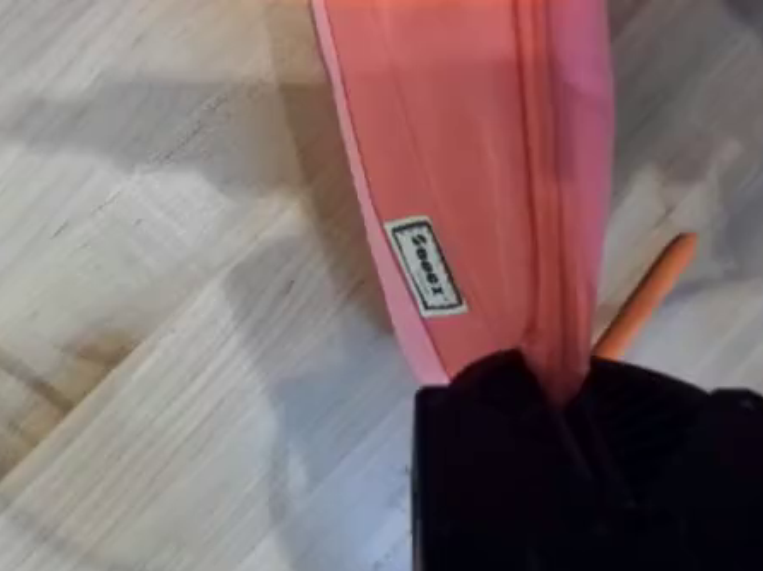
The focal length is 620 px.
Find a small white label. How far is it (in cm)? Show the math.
Pixel: (437, 296)
Opposite edges: (404, 219), (445, 313)
Apparent size = sqrt((445 - 404)^2 + (313 - 219)^2) = 103 px
Physical size: about 3.1 cm
Distance = focal length * physical size / apparent size = 620 * 3.1 / 103 = 18.7 cm
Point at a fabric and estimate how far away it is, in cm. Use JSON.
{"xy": [471, 77], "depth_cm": 17.0}
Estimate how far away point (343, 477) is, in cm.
26.3
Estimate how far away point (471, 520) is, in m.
0.126
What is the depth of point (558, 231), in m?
0.169
